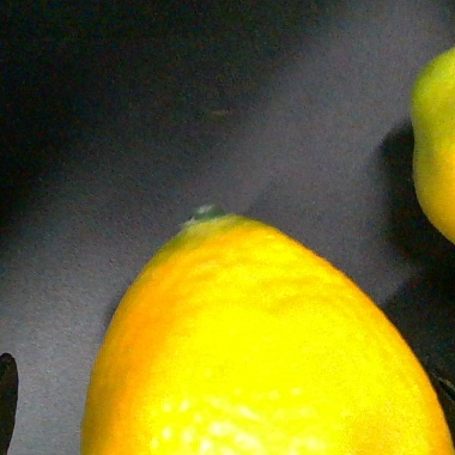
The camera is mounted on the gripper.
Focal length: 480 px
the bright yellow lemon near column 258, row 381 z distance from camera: 6.3 centimetres.
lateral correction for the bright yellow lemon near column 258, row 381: Right by 0.3 centimetres.
